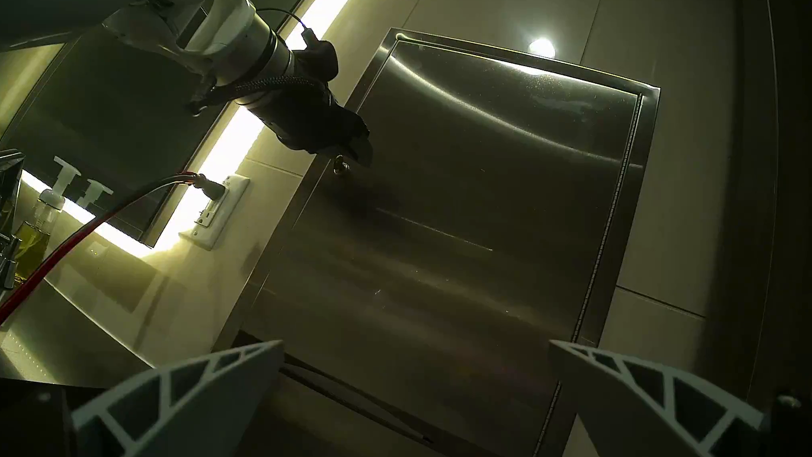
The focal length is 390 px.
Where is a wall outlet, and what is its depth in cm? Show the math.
Pixel: (205, 232)
Opposite edges: (195, 244), (233, 174)
Span in pixels = sqrt((233 - 195)^2 + (244 - 174)^2) = 80 px
Actual span: about 12.0 cm
Distance from the camera = focal length * actual span / span in pixels = 390 * 12.0 / 80 = 58.5 cm
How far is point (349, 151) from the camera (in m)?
0.445
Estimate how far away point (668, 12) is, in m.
0.572
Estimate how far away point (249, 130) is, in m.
0.617
